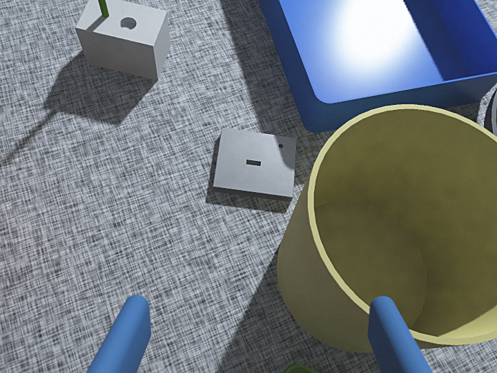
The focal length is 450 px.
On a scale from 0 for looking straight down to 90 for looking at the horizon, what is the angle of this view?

24°

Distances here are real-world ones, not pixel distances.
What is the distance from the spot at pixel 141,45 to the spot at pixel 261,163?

0.144 m

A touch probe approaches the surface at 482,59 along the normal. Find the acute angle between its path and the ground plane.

0°

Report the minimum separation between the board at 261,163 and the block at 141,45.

0.081 m

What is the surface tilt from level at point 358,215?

0°

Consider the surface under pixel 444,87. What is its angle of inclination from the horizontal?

90°

